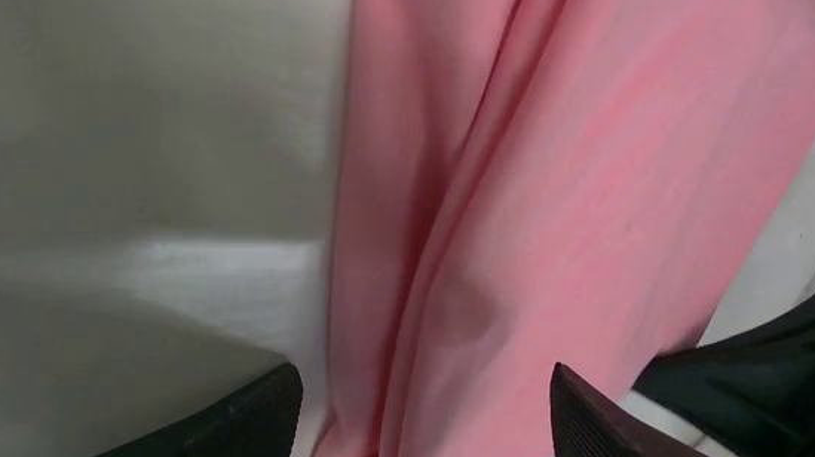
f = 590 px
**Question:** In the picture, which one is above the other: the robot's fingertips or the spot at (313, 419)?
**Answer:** the robot's fingertips

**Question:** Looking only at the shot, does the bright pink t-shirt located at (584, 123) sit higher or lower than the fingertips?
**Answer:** higher

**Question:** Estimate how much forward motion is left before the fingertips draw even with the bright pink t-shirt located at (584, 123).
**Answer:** ~4.4 centimetres

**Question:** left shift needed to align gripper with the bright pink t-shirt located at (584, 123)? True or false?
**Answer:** false

